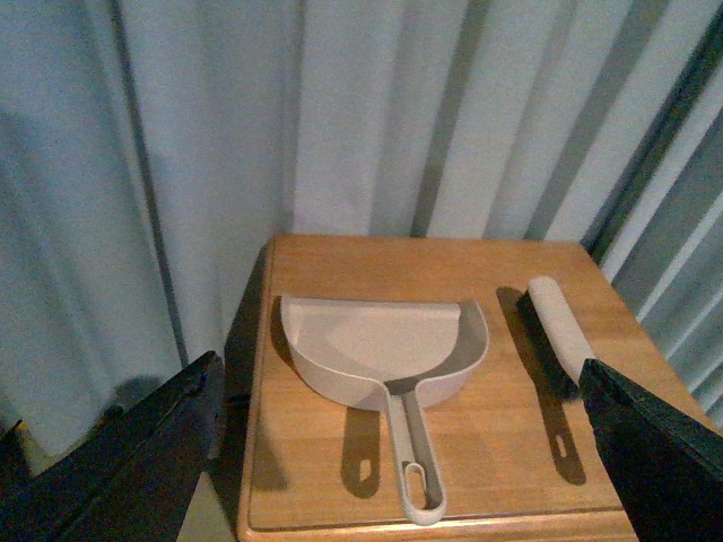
Query: If you cropped inward from the left edge of this photo, which would be cut off first, the pale dustpan at (379, 351) or the hand brush at (559, 322)?
Result: the pale dustpan
Query: To put a marker next to the pale dustpan at (379, 351) on the side nearest the hand brush at (559, 322), should it go on the right or left of the pale dustpan at (379, 351) in the photo?
Result: right
